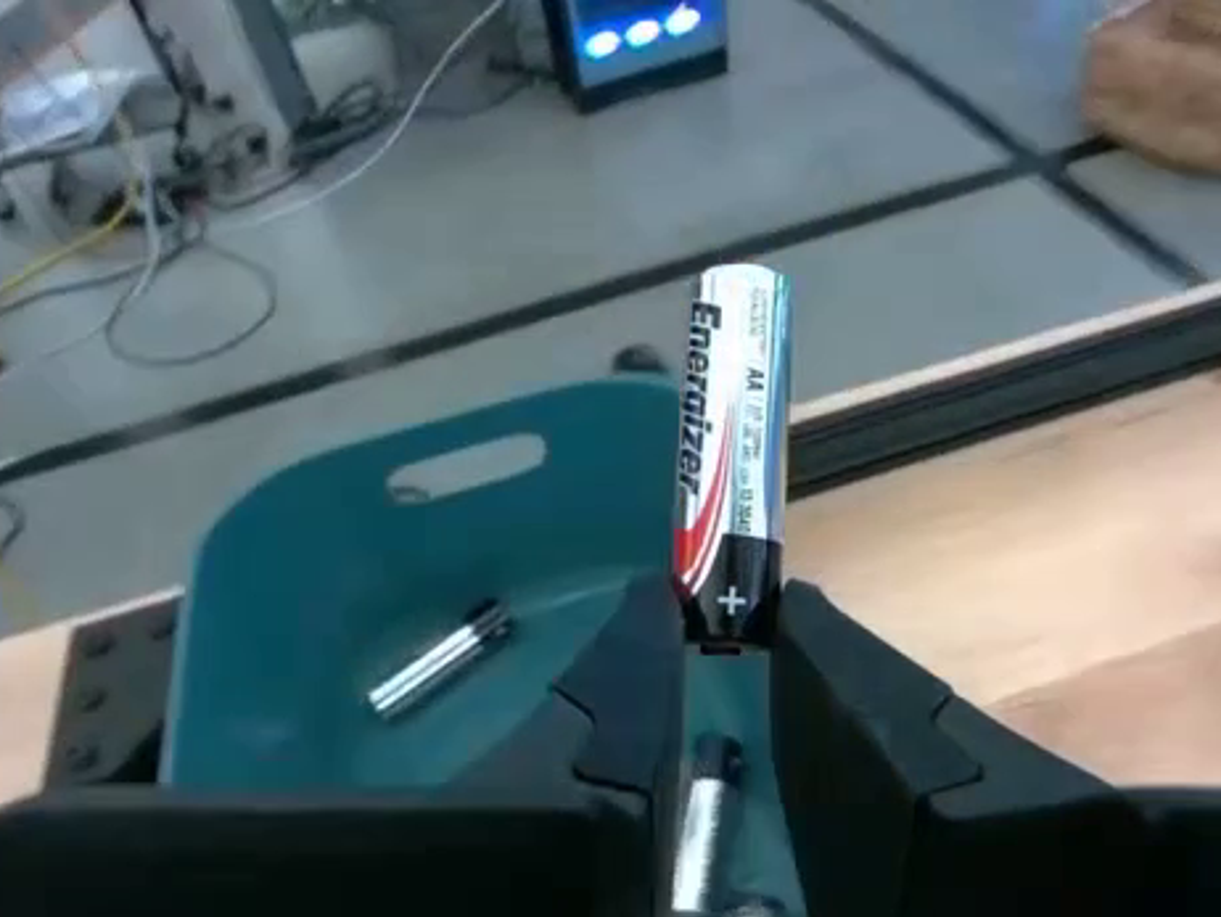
**What's the minimum gripper opening that fits around the silver-and-black AA battery (mm)? Format: JSON**
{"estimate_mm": 13}

**I want to know how far the silver-and-black AA battery is from the camera. Use mm. Format: JSON**
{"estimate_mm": 109}

**Measure longest side of the silver-and-black AA battery. Use mm. Format: JSON**
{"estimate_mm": 50}

